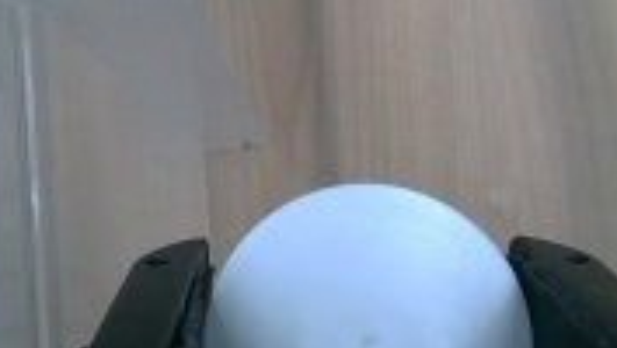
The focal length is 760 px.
the spot at pixel (427, 301) distance to camera: 0.083 meters.
the spot at pixel (252, 127) distance to camera: 0.184 meters.
the spot at pixel (468, 106) distance to camera: 0.180 meters.
the spot at pixel (420, 140) distance to camera: 0.180 meters.
